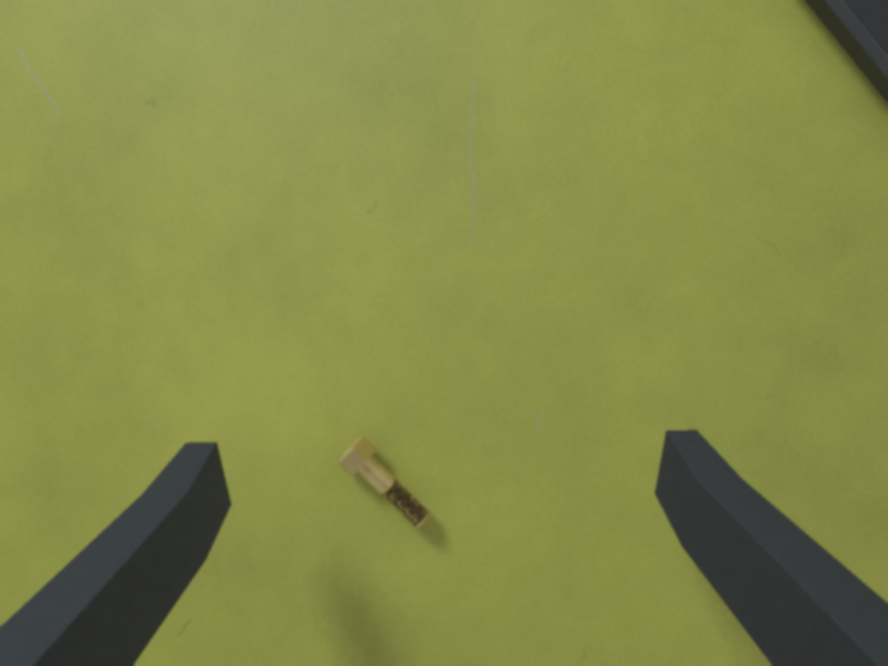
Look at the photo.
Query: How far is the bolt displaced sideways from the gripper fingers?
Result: The lateral shift required before the jaws line up with the bolt is 16 millimeters left.
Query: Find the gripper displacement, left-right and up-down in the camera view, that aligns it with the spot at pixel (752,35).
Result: Centering the claw on the spot at pixel (752,35) means moving it 77 millimeters right and 90 millimeters up.
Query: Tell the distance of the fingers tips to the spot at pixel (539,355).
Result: Measured at the fingertips, my distance to the spot at pixel (539,355) is 41 millimeters.
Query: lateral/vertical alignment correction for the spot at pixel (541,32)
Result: To center the spot at pixel (541,32) on the tool axis, the gripper moves 26 millimeters right and 91 millimeters up.
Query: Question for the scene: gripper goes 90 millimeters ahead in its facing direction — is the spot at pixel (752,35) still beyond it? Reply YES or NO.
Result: NO
